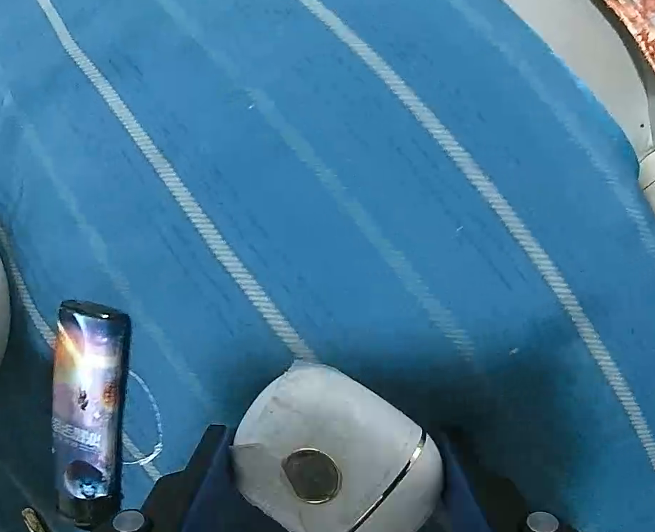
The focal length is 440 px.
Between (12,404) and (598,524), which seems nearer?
(598,524)

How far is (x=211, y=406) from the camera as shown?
0.394 feet

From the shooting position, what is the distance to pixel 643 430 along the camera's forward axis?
0.106 metres

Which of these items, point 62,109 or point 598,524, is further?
point 62,109

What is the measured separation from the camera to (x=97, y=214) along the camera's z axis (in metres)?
0.125

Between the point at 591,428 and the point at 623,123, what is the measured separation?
417mm

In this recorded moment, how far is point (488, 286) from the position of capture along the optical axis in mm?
113

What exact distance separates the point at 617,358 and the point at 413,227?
72mm

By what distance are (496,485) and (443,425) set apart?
0.034m

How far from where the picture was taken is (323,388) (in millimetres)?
97

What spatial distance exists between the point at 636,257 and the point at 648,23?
41.9 cm

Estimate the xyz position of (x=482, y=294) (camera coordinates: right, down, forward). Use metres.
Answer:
(0.041, 0.007, 0.113)

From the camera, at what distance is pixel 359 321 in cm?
11.6

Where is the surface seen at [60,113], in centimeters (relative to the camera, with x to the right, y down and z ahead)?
(-9.2, -5.6, 12.7)

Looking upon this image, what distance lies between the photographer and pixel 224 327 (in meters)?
0.120

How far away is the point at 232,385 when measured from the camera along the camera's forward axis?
0.120 m

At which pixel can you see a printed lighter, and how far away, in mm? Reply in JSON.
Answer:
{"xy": [91, 402], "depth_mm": 116}
